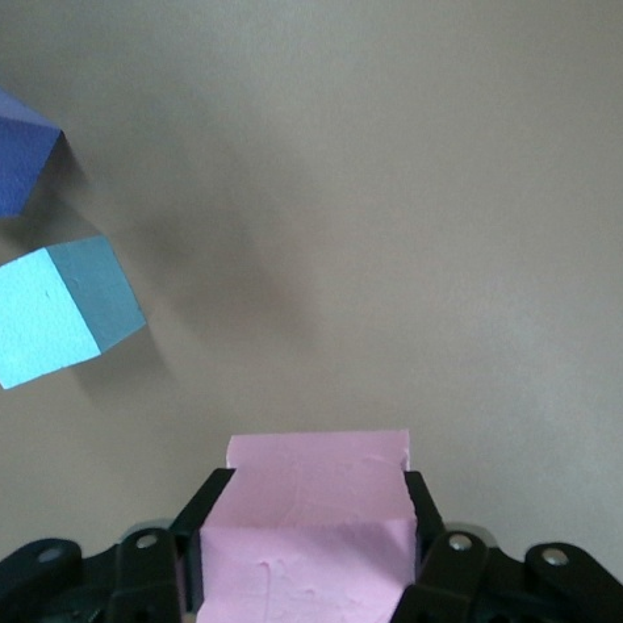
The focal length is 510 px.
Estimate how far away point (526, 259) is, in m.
0.30
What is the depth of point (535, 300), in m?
0.31
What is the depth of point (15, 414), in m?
0.34
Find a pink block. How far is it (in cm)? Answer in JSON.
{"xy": [309, 527], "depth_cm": 12.6}
